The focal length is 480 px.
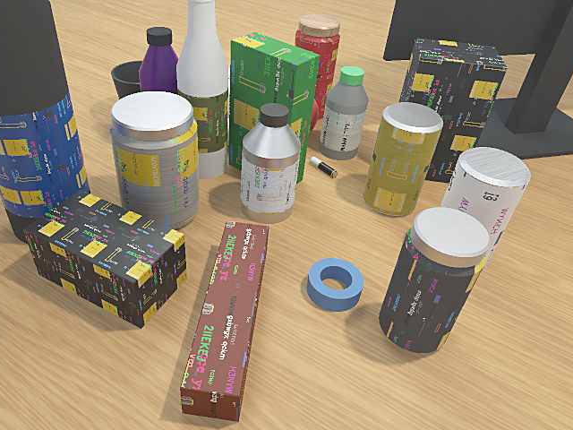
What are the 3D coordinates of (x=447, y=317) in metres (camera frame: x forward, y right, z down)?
(0.406, 0.132, 0.085)

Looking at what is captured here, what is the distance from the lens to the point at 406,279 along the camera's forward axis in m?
0.399

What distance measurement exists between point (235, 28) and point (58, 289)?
783mm

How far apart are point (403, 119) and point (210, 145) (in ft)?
0.747

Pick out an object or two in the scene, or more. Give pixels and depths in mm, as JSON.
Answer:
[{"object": "bottle", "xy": [269, 167], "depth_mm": 509}, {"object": "box", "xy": [226, 325], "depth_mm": 397}]

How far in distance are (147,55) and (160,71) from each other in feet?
0.083

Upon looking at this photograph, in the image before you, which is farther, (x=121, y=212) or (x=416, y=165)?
(x=416, y=165)

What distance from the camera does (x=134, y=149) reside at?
0.457m

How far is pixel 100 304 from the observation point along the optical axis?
44.0 cm

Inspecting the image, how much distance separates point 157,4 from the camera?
114.4 cm

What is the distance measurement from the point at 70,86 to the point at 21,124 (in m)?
0.419

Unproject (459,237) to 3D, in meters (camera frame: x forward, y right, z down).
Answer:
(0.376, 0.132, 0.017)

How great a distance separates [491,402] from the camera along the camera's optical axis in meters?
0.411

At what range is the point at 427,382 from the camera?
0.419 m

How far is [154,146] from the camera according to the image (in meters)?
0.457

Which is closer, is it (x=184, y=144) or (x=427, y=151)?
(x=184, y=144)

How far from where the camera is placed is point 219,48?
533 millimetres

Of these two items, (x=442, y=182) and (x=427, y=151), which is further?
(x=442, y=182)
